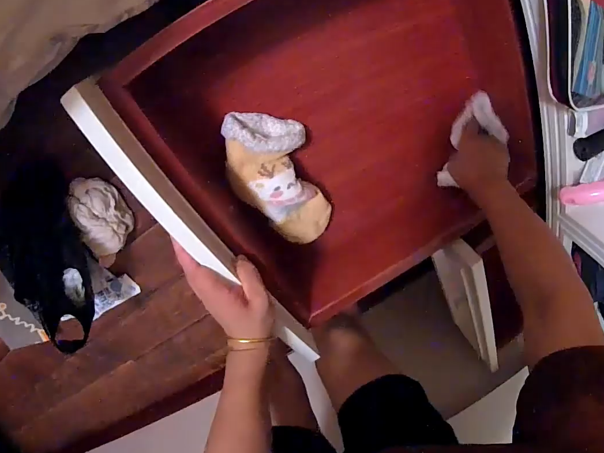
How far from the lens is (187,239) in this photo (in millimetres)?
331

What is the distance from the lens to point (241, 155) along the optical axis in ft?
1.41

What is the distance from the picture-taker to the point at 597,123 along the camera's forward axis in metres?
0.29

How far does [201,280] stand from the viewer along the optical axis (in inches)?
13.82

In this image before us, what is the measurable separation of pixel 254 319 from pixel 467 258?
0.32 meters

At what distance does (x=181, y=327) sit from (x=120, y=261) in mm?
330

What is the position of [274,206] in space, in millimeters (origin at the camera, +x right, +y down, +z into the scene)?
(-36, -26, 468)

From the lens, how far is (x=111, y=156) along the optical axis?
0.871 feet

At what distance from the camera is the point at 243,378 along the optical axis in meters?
0.35

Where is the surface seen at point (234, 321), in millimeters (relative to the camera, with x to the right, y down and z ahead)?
(-73, 99, 361)

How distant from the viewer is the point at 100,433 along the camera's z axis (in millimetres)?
1187

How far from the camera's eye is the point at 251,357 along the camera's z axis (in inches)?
14.42

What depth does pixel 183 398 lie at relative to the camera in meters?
1.16

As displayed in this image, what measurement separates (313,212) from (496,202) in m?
0.25

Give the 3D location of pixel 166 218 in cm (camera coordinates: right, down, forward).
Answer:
(-12.5, -0.8, 30.9)
